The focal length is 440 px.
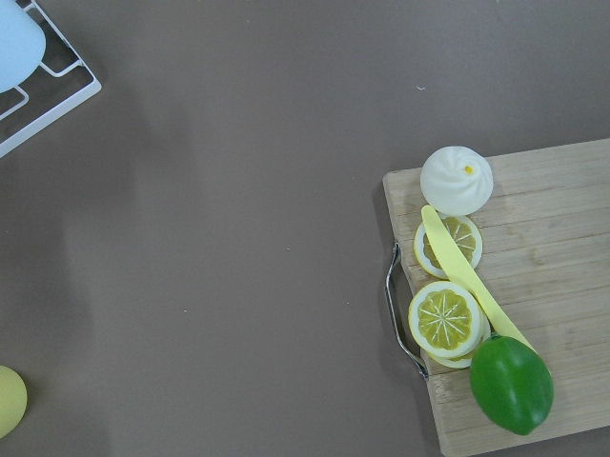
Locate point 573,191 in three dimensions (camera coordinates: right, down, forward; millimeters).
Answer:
(240, -35, 397)

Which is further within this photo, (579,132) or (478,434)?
(579,132)

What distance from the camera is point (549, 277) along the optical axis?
378mm

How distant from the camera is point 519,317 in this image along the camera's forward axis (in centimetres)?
36.9

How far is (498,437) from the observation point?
1.133ft

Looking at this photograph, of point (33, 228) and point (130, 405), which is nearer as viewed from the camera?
point (130, 405)

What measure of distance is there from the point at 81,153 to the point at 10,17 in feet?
0.404

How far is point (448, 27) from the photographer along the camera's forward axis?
1.445ft

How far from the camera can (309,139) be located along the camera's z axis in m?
0.407

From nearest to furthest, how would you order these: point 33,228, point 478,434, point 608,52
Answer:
point 478,434 < point 33,228 < point 608,52

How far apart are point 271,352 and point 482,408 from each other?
0.548 ft

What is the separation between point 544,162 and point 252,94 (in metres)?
0.275

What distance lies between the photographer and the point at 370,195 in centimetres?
39.8

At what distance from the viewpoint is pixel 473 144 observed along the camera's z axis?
415 mm

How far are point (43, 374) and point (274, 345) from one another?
0.605ft

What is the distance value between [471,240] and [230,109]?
0.245 m

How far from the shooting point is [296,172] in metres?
0.400

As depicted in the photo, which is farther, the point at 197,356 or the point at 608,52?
the point at 608,52

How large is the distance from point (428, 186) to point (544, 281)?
0.131m

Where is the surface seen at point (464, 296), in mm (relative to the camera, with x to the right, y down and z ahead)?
(126, 52, 352)

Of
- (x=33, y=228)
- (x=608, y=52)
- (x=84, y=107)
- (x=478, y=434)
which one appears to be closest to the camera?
(x=478, y=434)

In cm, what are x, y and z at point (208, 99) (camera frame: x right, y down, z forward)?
(-9.0, -12.2, 41.1)

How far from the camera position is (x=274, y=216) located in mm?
390
